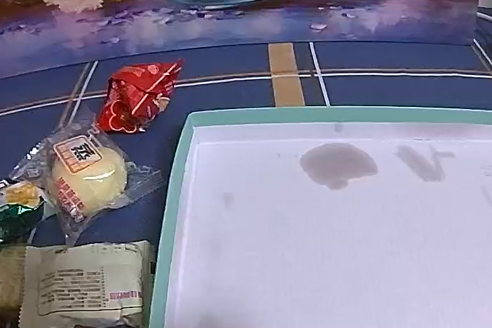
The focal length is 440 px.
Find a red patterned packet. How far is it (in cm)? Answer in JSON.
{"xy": [137, 98], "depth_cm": 32.6}
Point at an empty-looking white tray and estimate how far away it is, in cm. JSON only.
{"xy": [331, 247], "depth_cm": 27.7}
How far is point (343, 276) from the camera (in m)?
0.263
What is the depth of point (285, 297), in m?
0.258
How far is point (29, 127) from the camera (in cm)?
38.8
